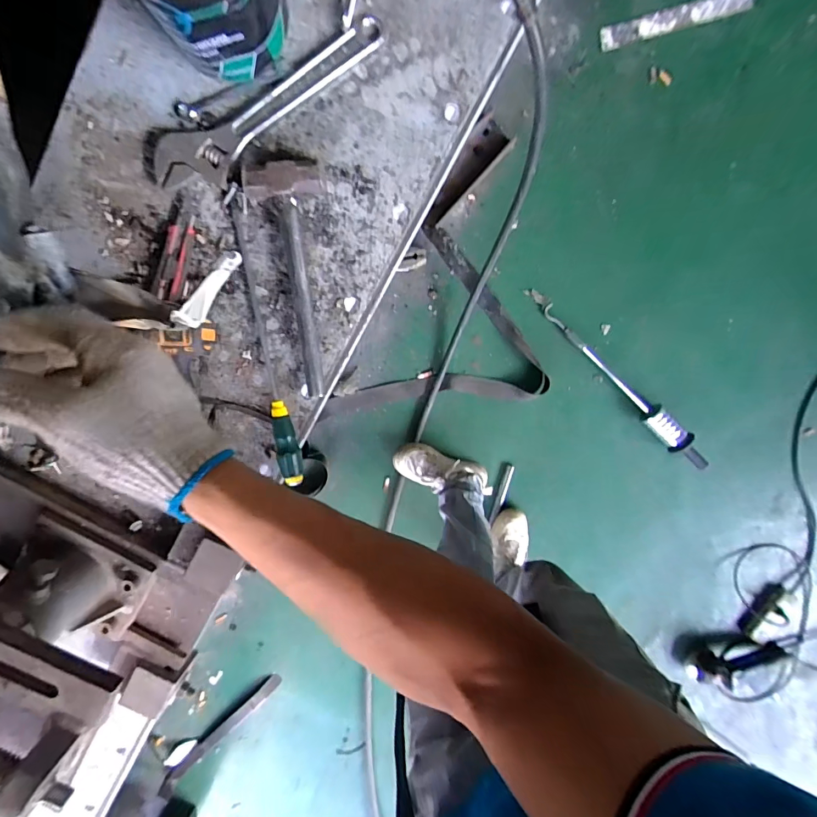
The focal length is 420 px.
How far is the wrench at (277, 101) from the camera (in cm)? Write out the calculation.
Edge pixels: (146, 175), (383, 40)
Actual size across the view ~ 36.4 cm
Apparent size = sqrt((383 - 146)**2 + (175 - 40)**2) = 273 px
Depth = focal length * actual size / apparent size = 420 * 36.4 / 273 = 56.0 cm
